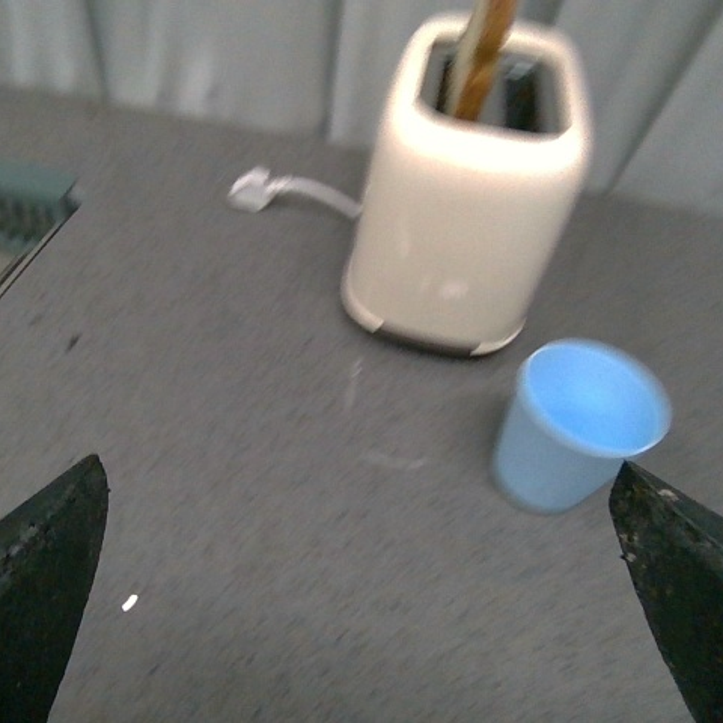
Prompt: Sideways, where's the blue cup at pixel [589, 407] compared to the fingertips?
Response: right: 16.9 cm

Prompt: Along the approach direction, how far must the gripper still advance to reach the blue cup at pixel [589, 407]?
Response: approximately 22.9 cm

